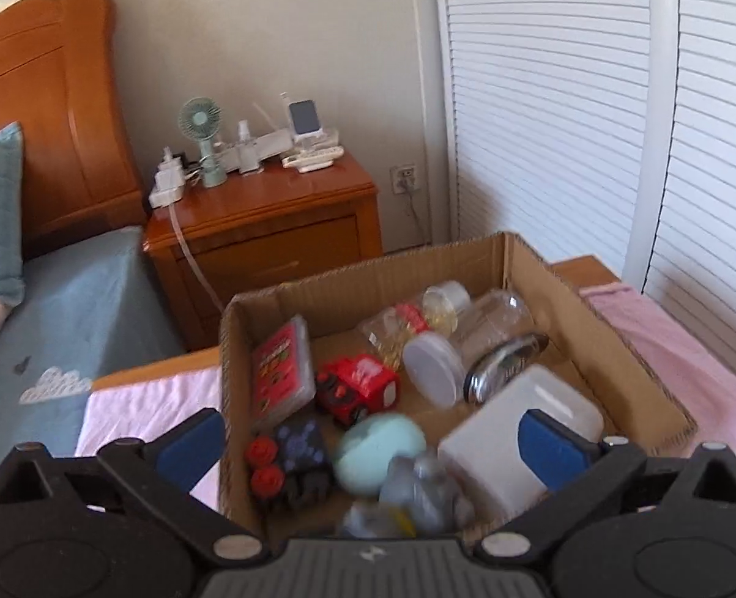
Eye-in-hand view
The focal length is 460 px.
(1) Point column 67, row 316 — depth? Round it. Spell it out.
Solution: Sixty-six centimetres.
(2) Point column 125, row 315 — depth? Round it. Spell it out.
Solution: Sixty-nine centimetres.
(3) Point column 455, row 425 — depth? Round it. Spell it out.
Solution: Thirty centimetres.
(4) Point column 339, row 277 — depth? Round it. Spell it out.
Solution: Thirty-seven centimetres.
(5) Point column 426, row 35 — depth? Round it. Spell it out.
Solution: One hundred nine centimetres.
